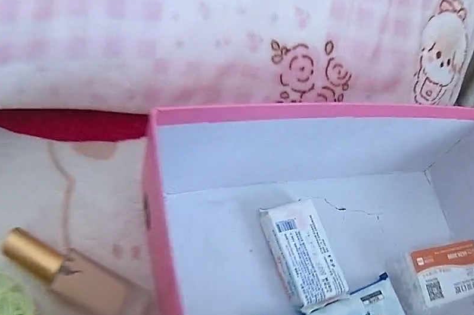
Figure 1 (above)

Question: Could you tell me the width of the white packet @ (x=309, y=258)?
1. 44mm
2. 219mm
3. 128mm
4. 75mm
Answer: 1.

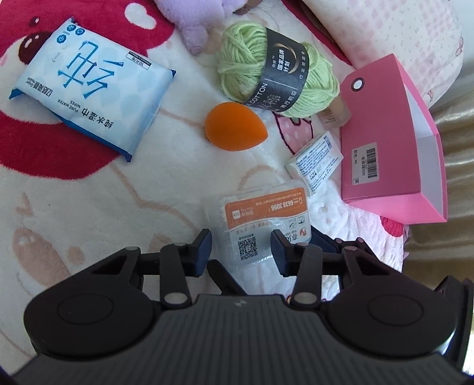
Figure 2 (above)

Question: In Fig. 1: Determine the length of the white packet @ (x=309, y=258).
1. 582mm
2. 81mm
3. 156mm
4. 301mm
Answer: 2.

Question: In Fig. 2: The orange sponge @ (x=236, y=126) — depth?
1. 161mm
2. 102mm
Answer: 1.

